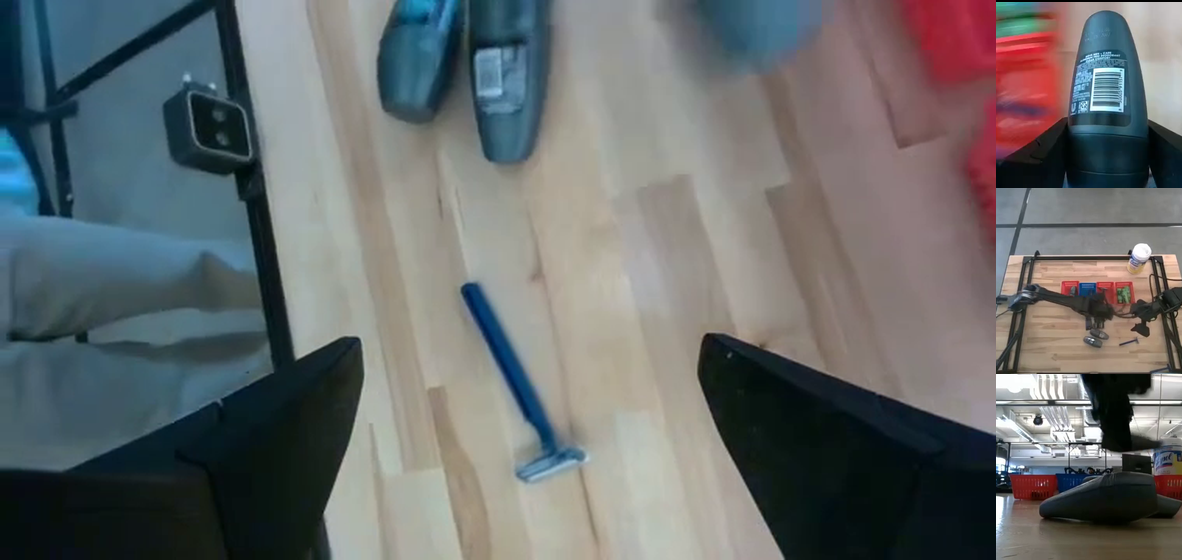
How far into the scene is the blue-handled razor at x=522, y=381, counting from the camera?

The depth is 283 millimetres.

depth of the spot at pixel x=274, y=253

It's about 361 millimetres away.

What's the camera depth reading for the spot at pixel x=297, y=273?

Close to 353 millimetres.

